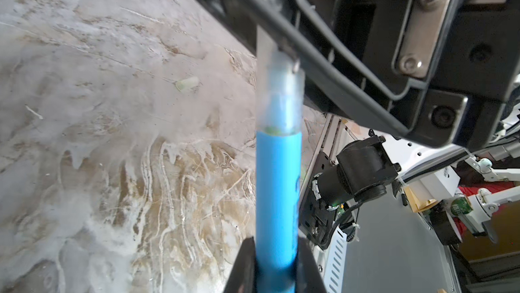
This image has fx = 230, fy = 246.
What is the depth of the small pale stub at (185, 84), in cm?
39.3
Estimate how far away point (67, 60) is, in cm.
27.5
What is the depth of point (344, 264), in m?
0.398
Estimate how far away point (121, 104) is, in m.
0.289
